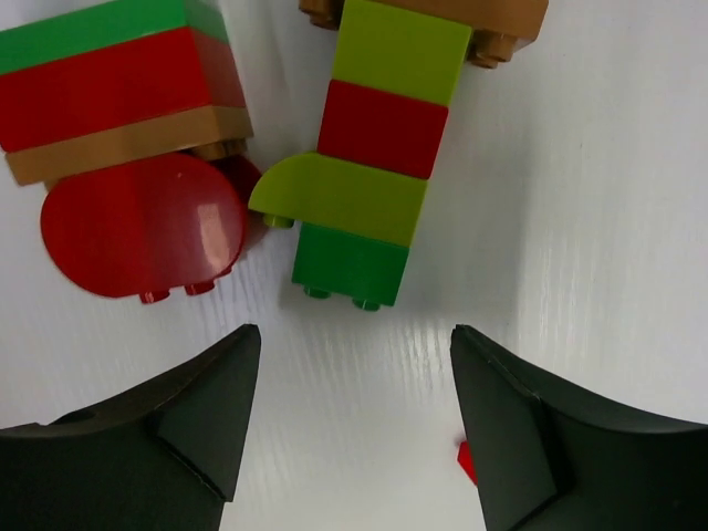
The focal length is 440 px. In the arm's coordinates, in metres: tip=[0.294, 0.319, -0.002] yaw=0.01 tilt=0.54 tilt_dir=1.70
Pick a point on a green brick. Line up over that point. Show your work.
Green brick: at (396, 50)
Going straight down, the gripper lands at: (357, 314)
Gap right in the image ≈ 0.013 m
Gap up in the image ≈ 0.085 m
Image right, in the arm's axes = (cos(yaw), sin(yaw)) = (cos(0.01), sin(0.01)) = (1.000, 0.010)
Image up, in the arm's axes = (-sin(yaw), cos(yaw)) = (-0.010, 1.000)
Move = gap right × image right + gap up × image up = 0.013 × (1.000, 0.010) + 0.085 × (-0.010, 1.000) = (0.012, 0.085) m
Goal = tip + move = (0.294, 0.319) + (0.012, 0.085) = (0.306, 0.404) m
Distance to move = √(0.012² + 0.085²) = 0.086 m
Already lined up (within 0.02 m)? 0.086 ≥ 0.02, so no
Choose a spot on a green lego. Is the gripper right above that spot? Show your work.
Green lego: at (340, 262)
Going straight down, the gripper lands at: (357, 314)
Gap right in the image ≈ -0.003 m
Gap up in the image ≈ 0.030 m
Image right, in the arm's axes = (cos(yaw), sin(yaw)) = (cos(0.01), sin(0.01)) = (1.000, 0.010)
Image up, in the arm's axes = (-sin(yaw), cos(yaw)) = (-0.010, 1.000)
Move = gap right × image right + gap up × image up = -0.003 × (1.000, 0.010) + 0.030 × (-0.010, 1.000) = (-0.003, 0.030) m
Goal = tip + move = (0.294, 0.319) + (-0.003, 0.030) = (0.291, 0.349) m
Distance to move = √((-0.003)² + 0.030²) = 0.030 m
Lined up (within 0.02 m)? 0.030 ≥ 0.02, so no
